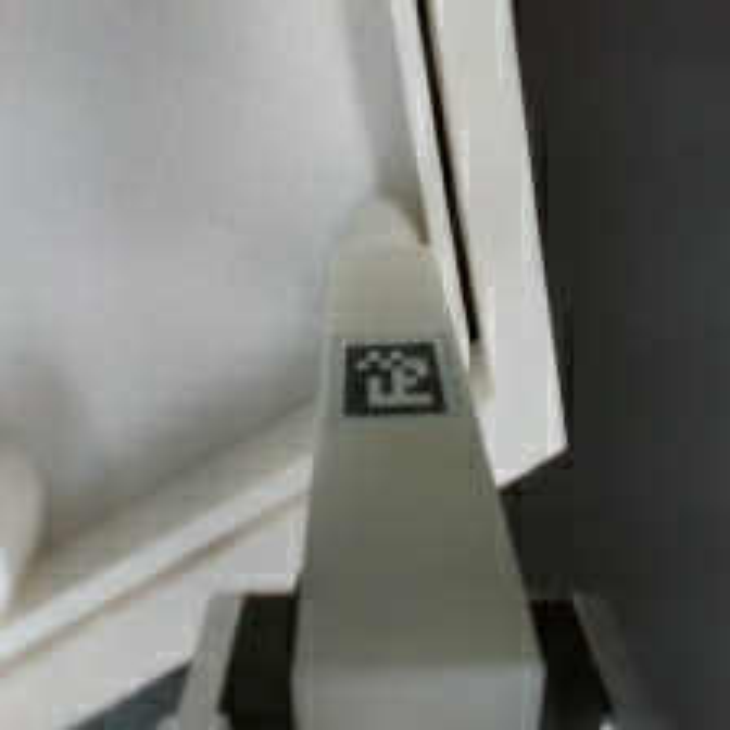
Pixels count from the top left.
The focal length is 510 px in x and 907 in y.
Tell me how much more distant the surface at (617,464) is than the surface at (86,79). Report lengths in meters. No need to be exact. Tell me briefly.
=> 0.04 meters more distance.
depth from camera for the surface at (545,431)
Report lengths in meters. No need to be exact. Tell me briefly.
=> Around 0.18 meters.
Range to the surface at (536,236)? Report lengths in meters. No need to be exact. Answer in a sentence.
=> I'd estimate 0.16 meters.
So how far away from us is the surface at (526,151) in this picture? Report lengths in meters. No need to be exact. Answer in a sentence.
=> The surface at (526,151) sits about 0.16 meters away.
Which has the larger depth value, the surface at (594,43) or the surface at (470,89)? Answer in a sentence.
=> The surface at (594,43) is further.
